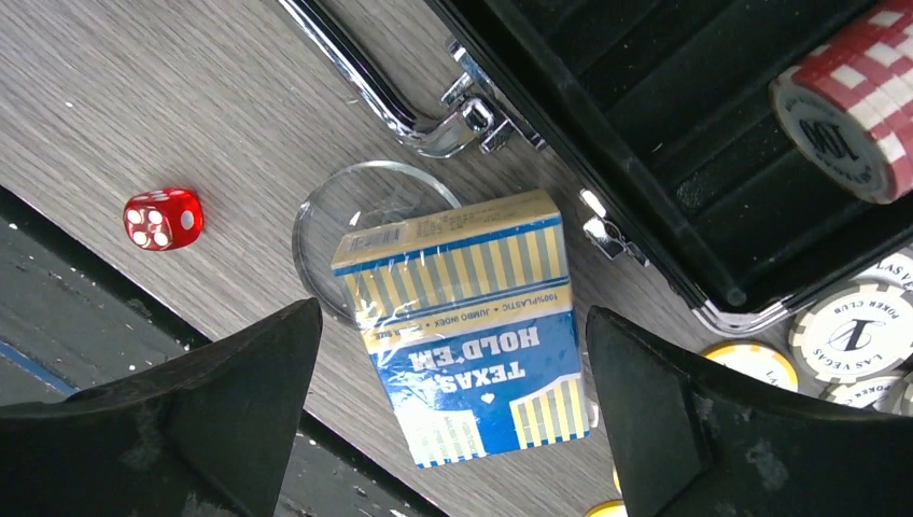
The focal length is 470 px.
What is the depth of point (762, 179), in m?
0.134
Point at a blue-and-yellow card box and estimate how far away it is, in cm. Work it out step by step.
Position in the image: (475, 361)
Opposite edges: (367, 351), (574, 312)
Size in pixels = √((574 - 367)² + (351 - 312)²) = 211 px
Real size ≈ 6.5 cm
Depth = focal length × real size / size in pixels = 470 × 6.5 / 211 = 14.5 cm
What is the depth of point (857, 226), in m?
0.120
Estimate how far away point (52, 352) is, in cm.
20.2
